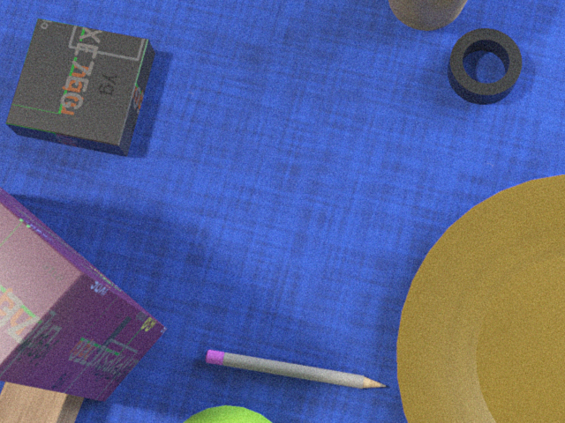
The vector from point 120,348 to the box at pixel 30,295 has a length of 15 centimetres.
The image puts point 120,348 at a depth of 57 centimetres.
When the pen at pixel 290,369 and the box at pixel 30,295 are compared by camera distance, the farther is the pen.
The distance between the lens and point 24,81 is 66 centimetres.
Along the camera's viewing axis, point 519,192 is 63 centimetres out.
The distance from the camera to point 343,277 is 64 centimetres.
